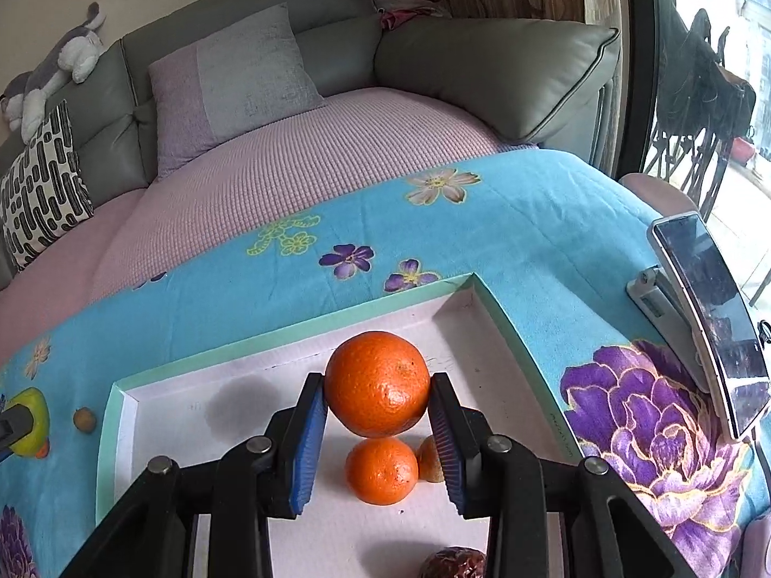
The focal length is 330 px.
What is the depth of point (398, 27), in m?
0.70
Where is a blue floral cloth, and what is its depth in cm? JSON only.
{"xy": [552, 235], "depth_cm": 25.2}
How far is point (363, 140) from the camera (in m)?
0.44
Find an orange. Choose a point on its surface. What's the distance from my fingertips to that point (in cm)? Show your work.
Where the fingertips would meet: pixel (376, 388), depth ~ 12.9 cm
Orange: pixel (377, 378), depth ~ 10.6 cm
Forward = object depth - fingertip depth = 10.6 - 12.9 = -2.3 cm
Right of the fingertips ~ 0.0 cm
Down from the fingertips ~ -1.0 cm
Straight-line distance = sqrt(forward**2 + right**2 + down**2) = sqrt((-2.3)**2 + 0.0**2 + (-1.0)**2) = 2.5 cm
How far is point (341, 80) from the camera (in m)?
0.73
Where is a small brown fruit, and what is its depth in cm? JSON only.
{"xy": [428, 458], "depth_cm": 14.6}
